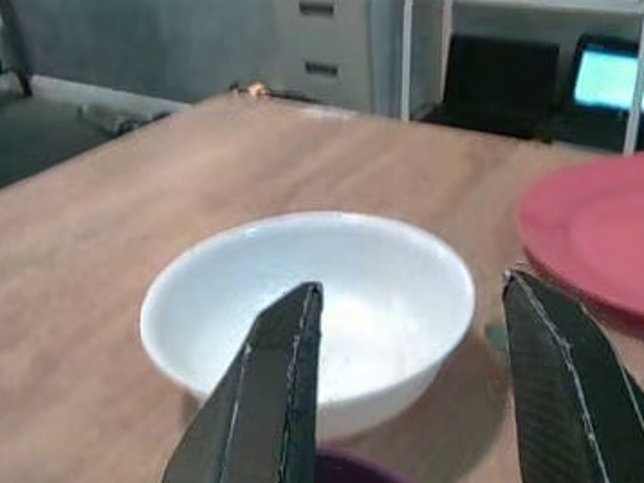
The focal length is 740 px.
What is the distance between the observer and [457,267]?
0.353 meters

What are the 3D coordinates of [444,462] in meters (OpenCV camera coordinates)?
(0.052, 0.092, 0.309)

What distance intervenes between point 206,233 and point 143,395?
167 mm

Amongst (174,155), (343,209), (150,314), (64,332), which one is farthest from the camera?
(174,155)

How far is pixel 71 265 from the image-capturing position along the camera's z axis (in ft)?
1.588

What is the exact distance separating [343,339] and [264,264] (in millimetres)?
63

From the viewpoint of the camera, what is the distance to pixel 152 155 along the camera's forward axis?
64.8cm

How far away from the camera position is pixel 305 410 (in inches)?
3.38

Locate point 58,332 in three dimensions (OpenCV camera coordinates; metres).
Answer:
(-0.146, 0.050, 0.418)

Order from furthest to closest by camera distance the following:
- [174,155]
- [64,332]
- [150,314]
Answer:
1. [174,155]
2. [64,332]
3. [150,314]

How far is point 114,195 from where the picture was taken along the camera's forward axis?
57.8cm

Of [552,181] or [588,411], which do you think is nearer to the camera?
[588,411]

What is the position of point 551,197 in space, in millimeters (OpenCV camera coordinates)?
(152, -29, 480)

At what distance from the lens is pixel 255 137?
67.1 centimetres

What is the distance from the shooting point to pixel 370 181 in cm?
56.5

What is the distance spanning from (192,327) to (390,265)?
0.107 m

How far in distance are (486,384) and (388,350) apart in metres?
0.049

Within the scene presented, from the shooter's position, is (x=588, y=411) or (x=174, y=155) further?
(x=174, y=155)

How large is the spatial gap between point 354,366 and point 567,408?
281 millimetres

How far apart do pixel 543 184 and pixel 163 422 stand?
29.3 cm

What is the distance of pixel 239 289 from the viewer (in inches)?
15.43

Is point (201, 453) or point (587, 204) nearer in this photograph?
point (201, 453)

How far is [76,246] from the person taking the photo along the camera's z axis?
0.509 m
